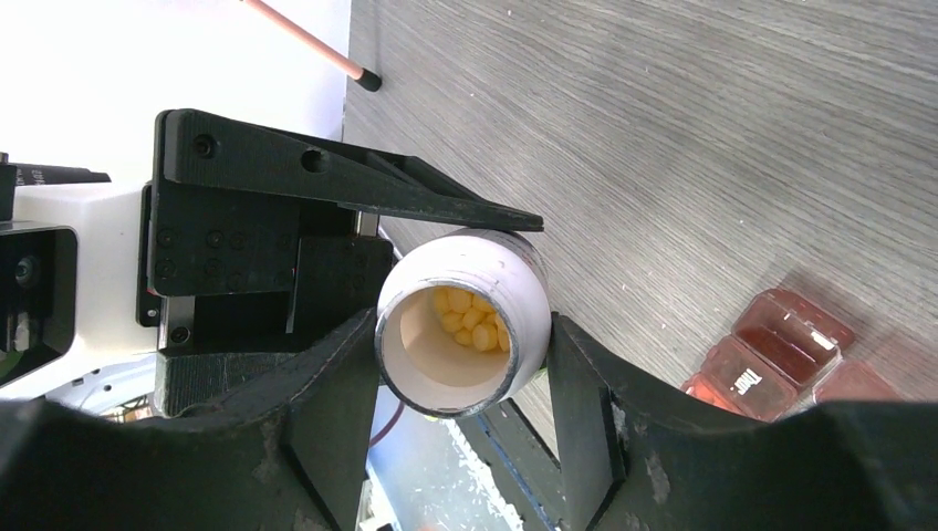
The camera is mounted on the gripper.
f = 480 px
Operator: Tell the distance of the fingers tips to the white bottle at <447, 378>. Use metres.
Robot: 0.021 metres
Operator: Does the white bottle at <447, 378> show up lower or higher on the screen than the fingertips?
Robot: lower
